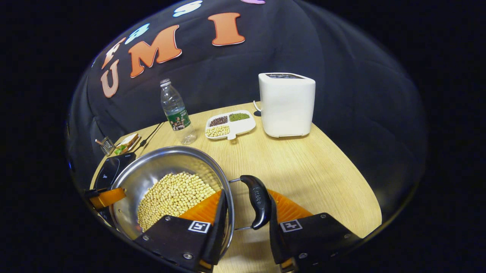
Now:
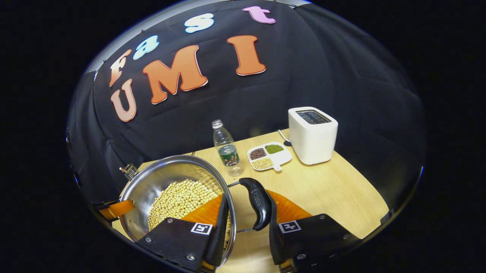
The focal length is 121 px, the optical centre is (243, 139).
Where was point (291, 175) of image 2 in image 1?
[249, 148]
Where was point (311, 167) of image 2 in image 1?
[278, 141]
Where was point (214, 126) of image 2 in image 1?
[161, 84]
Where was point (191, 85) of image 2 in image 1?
[166, 57]
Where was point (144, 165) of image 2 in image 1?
[123, 141]
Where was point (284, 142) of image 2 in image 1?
[255, 112]
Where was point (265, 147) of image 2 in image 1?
[229, 115]
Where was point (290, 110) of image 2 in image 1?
[260, 74]
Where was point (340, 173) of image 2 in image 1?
[321, 154]
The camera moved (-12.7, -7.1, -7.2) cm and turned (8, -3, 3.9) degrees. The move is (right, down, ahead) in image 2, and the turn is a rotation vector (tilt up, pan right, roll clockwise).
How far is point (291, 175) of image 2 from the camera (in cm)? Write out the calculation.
Same point in image 1: (249, 148)
Lens distortion: too large to triangulate
Estimated depth ≈ 36.2 cm
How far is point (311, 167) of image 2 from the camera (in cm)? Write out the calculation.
Same point in image 1: (278, 141)
Lens distortion: too large to triangulate
Estimated depth ≈ 36.2 cm
